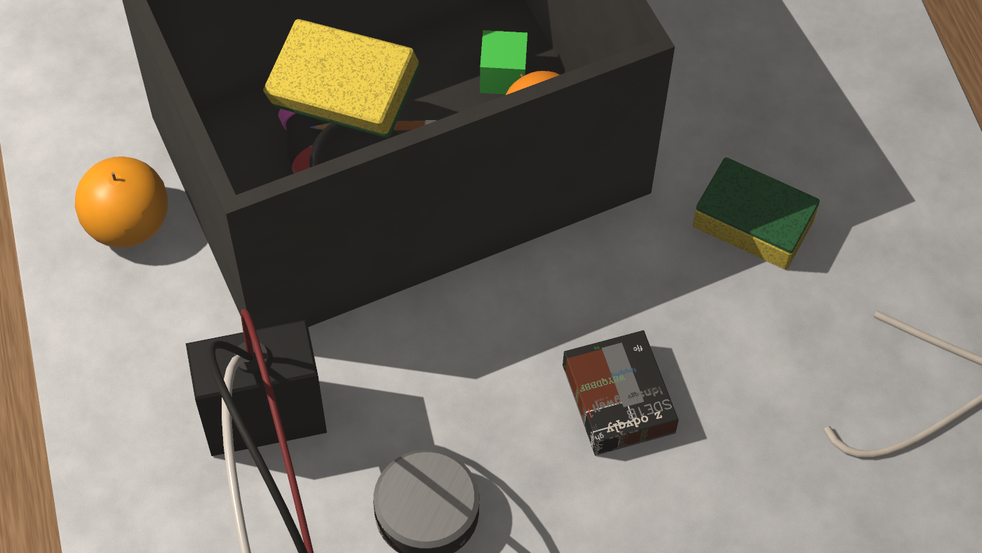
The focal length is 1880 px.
1. Please report the distance between the lens and the surface at column 702, row 91. [metres]
1.74 m
2. Tell me how far into the scene the box located at column 619, row 392 sits, measured from the camera. [metres]
1.55 m
3. What is the depth value of the surface at column 783, row 338 in metres?
1.61 m
4. Estimate how far from the lens the sponge located at column 342, row 78 is. [metres]
1.58 m
5. What's the straight distance from the box located at column 619, row 392 over to the surface at column 429, row 524 in metres?
0.20 m
6. camera to the can located at column 426, row 503 distance pls
[metres]
1.50 m
7. how far between the can located at column 426, row 503 and the sponge located at column 342, row 78
[metres]
0.36 m
8. What distance is the surface at column 715, row 204 from the camera at in metres?
1.64 m
